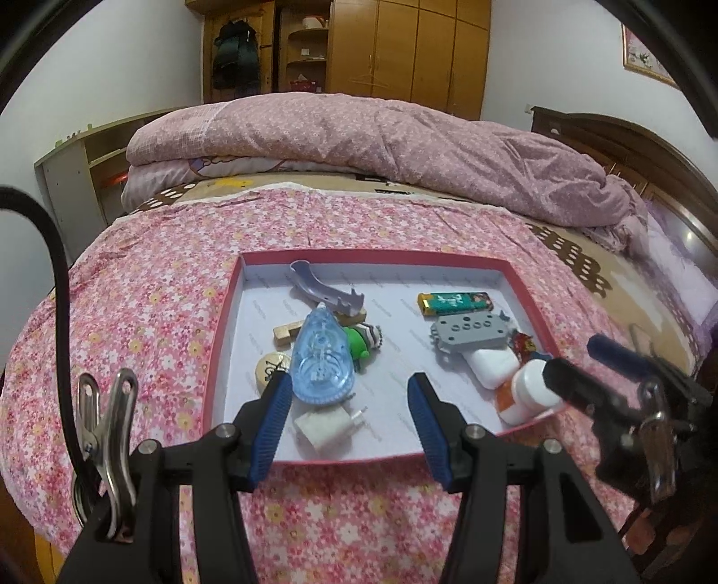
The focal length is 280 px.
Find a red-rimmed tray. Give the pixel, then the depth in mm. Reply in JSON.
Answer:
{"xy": [373, 258], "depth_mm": 253}

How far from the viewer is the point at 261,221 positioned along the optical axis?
35.3 cm

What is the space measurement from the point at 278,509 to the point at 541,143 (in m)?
0.894

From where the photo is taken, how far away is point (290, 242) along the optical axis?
319 mm

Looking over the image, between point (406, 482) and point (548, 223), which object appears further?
point (548, 223)

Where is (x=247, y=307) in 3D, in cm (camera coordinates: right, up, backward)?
(-8.7, 0.0, -22.9)

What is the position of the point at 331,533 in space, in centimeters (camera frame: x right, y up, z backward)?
(-1.0, -13.8, -12.6)

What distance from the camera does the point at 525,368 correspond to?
0.165 m

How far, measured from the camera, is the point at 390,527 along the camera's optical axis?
0.131m

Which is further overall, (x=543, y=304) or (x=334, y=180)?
(x=334, y=180)

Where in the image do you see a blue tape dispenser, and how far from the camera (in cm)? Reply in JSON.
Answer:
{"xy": [321, 364], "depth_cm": 16.4}

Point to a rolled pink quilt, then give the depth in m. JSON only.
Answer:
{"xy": [382, 135], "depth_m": 0.565}

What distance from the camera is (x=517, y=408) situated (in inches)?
6.43

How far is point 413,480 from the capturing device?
153mm

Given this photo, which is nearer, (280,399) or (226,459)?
(226,459)

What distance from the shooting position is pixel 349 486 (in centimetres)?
14.8

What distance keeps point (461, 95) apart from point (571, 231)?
97.48 inches

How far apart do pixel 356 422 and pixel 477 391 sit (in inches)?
4.01

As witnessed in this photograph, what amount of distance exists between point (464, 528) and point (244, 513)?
0.484 feet

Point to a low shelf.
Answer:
[72,180]

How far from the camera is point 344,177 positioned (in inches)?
23.42
